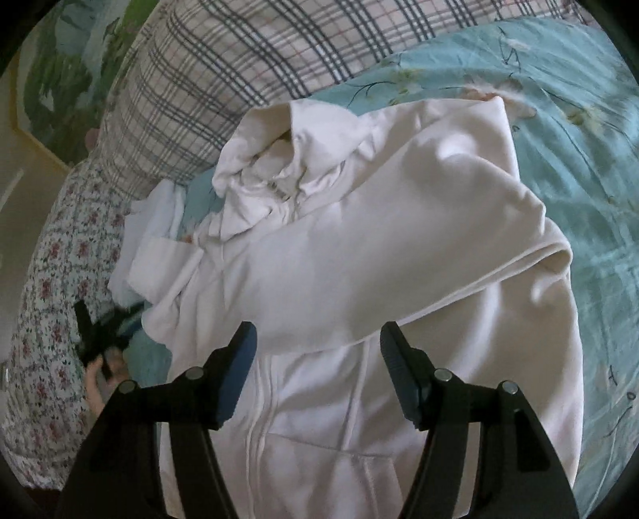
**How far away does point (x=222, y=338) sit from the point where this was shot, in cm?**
27.8 cm or so.

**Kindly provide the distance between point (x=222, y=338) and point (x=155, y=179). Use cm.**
Roughly 55.2 cm in a straight line.

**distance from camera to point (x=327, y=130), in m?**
That's 0.236 m.

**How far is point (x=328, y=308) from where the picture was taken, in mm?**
It's 213 mm away.

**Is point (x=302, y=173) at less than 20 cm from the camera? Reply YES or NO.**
NO

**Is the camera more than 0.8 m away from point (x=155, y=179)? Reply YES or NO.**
NO

